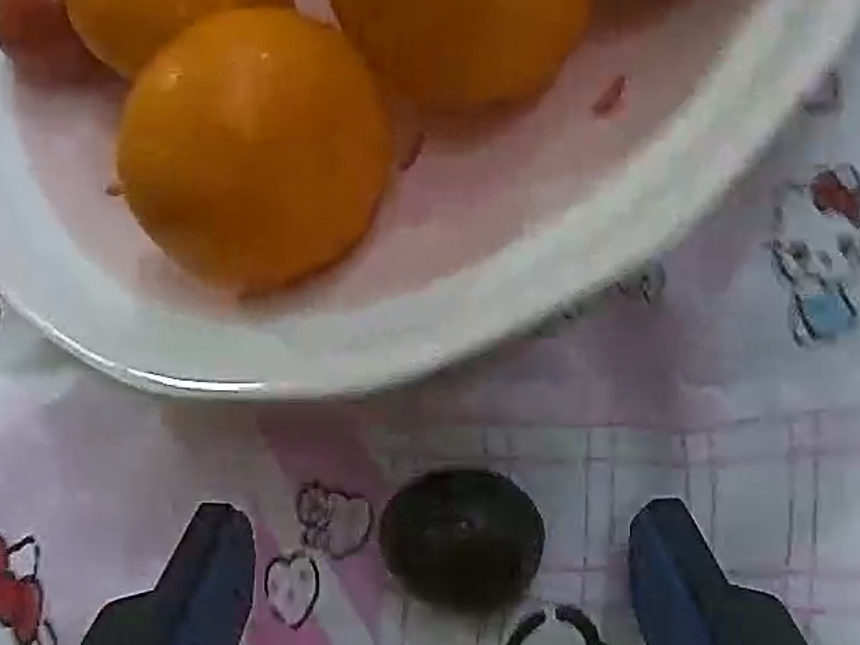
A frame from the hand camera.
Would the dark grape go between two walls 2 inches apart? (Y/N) Y
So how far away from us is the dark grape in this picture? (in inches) 4.8 inches
